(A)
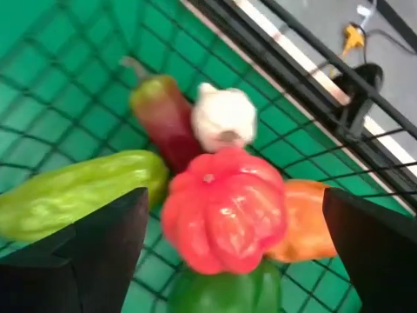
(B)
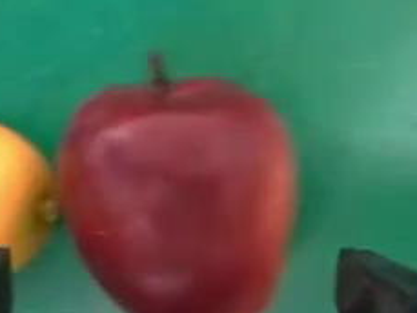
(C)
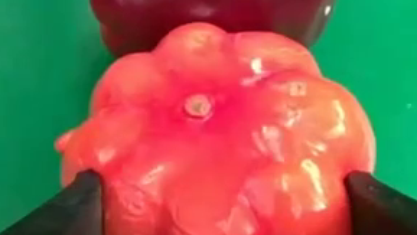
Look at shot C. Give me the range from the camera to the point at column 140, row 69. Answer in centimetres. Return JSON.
{"estimate_cm": 11.0}
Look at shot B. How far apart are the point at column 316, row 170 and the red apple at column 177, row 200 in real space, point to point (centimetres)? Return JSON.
{"estimate_cm": 6.9}
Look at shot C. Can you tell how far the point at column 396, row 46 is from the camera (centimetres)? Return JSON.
{"estimate_cm": 21.6}
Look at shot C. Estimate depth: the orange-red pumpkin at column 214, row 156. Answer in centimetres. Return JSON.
{"estimate_cm": 9.5}
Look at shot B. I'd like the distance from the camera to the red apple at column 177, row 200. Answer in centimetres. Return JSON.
{"estimate_cm": 14.9}
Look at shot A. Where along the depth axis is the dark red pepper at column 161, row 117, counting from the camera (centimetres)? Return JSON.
{"estimate_cm": 21.2}
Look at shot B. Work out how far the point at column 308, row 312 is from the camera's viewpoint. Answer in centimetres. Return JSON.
{"estimate_cm": 20.6}
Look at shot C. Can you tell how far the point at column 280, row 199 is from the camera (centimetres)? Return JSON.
{"estimate_cm": 9.1}
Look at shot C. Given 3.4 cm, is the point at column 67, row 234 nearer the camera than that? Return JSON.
{"estimate": false}
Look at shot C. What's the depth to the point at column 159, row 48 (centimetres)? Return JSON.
{"estimate_cm": 11.5}
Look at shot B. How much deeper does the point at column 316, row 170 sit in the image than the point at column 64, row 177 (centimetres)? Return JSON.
{"estimate_cm": 4.1}
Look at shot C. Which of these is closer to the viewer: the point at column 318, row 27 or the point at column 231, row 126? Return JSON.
{"estimate": "point at column 231, row 126"}
